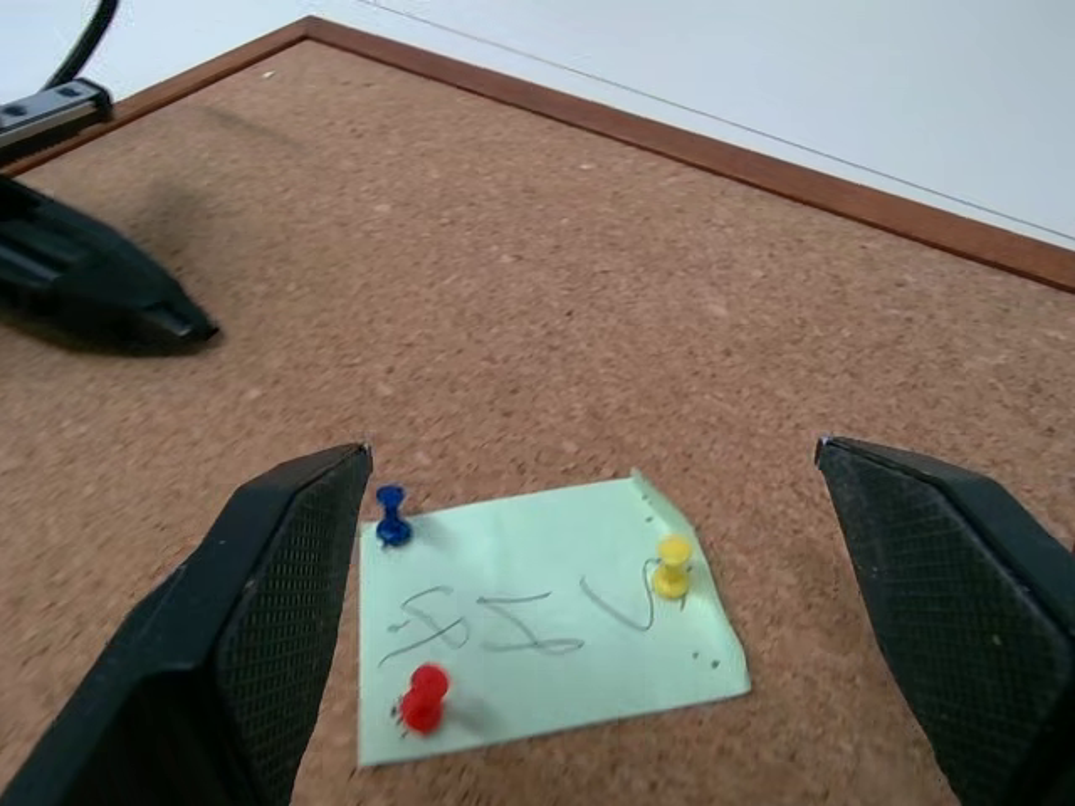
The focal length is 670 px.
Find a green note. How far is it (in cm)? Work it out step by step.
Pixel: (538, 628)
Opposite edges: (360, 647), (712, 582)
Span in the image = sqrt((712 - 360)^2 + (647 - 582)^2) = 358 px
Actual span: about 7.3 cm
Distance = focal length * actual span / span in the image = 670 * 7.3 / 358 = 13.7 cm
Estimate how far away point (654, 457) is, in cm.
15.8
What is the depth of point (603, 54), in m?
0.338
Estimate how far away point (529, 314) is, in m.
0.190
